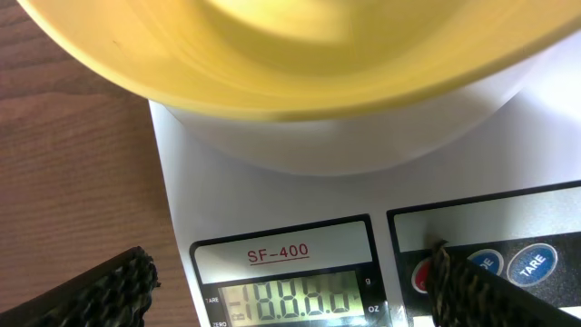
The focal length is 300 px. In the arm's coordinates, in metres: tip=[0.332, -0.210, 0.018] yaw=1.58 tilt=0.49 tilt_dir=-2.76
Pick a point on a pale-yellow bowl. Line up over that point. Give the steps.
Pale-yellow bowl: pixel (290, 54)
Where the gripper would land: (295, 258)
Gap right in the picture ≈ 0.003 m
Gap up in the picture ≈ 0.066 m
Picture right, in the arm's axes = (cos(yaw), sin(yaw)) = (cos(1.58), sin(1.58)) = (-0.009, 1.000)
Picture up, in the arm's axes = (-sin(yaw), cos(yaw)) = (-1.000, -0.009)
Move = gap right * picture right + gap up * picture up = 0.003 * (-0.009, 1.000) + 0.066 * (-1.000, -0.009) = (-0.066, 0.002) m
Target = tip + move = (0.332, -0.210) + (-0.066, 0.002) = (0.266, -0.208) m
Distance to move = sqrt((-0.066)^2 + 0.002^2) = 0.066 m
Already lined up (within 0.02 m)? 0.066 >= 0.02, so no
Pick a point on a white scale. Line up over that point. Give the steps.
White scale: pixel (227, 209)
Where the gripper would land: (295, 258)
Gap right in the picture ≈ -0.025 m
Gap up in the picture ≈ 0.017 m
Picture right, in the arm's axes = (cos(yaw), sin(yaw)) = (cos(1.58), sin(1.58)) = (-0.009, 1.000)
Picture up, in the arm's axes = (-sin(yaw), cos(yaw)) = (-1.000, -0.009)
Move = gap right * picture right + gap up * picture up = -0.025 * (-0.009, 1.000) + 0.017 * (-1.000, -0.009) = (-0.017, -0.025) m
Target = tip + move = (0.332, -0.210) + (-0.017, -0.025) = (0.315, -0.235) m
Distance to move = sqrt((-0.017)^2 + (-0.025)^2) = 0.030 m
Already lined up (within 0.02 m)? 0.030 >= 0.02, so no
